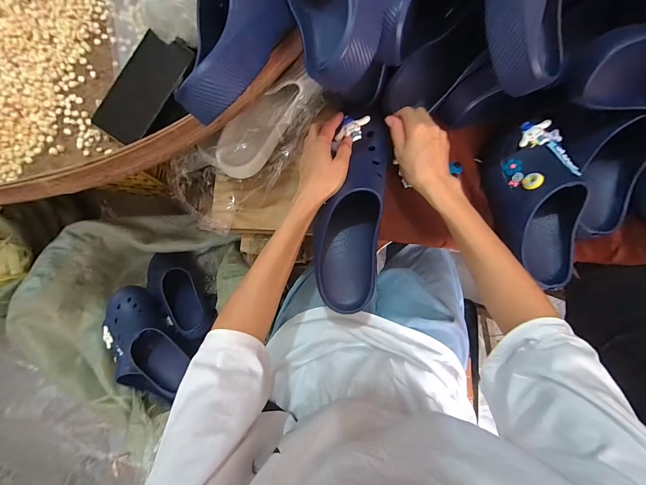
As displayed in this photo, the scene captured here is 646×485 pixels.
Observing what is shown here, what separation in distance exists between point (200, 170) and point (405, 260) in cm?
43.7

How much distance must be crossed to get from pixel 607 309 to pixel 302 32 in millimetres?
648

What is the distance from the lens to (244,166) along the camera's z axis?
43.3 cm

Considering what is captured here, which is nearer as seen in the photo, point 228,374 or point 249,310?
point 228,374

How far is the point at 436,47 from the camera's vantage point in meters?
0.436

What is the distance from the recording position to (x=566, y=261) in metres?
0.422

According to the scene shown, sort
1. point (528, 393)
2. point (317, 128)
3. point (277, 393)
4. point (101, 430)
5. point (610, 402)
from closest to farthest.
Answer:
point (610, 402)
point (528, 393)
point (317, 128)
point (277, 393)
point (101, 430)

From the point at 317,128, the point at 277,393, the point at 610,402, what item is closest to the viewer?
the point at 610,402

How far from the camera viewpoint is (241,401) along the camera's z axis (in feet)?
0.905

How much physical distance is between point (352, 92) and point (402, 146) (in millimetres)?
136

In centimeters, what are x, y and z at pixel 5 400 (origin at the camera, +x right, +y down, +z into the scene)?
(-125.0, 62.4, 110.8)

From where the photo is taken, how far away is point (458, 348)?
539 mm

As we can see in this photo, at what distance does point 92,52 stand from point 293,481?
0.668 meters

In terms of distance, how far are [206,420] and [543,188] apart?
50.2cm

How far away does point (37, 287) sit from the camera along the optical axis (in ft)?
2.357

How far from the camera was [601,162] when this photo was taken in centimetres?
44.9

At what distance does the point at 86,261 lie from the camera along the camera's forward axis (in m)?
0.780

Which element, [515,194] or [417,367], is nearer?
[515,194]

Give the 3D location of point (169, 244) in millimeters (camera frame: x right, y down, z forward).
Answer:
(-410, 6, 752)

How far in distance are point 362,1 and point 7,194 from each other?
1.624ft

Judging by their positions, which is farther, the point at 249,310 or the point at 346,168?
the point at 346,168

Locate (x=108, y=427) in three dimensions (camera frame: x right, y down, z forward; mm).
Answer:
(-826, 714, 1085)

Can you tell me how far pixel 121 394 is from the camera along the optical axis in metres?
0.715
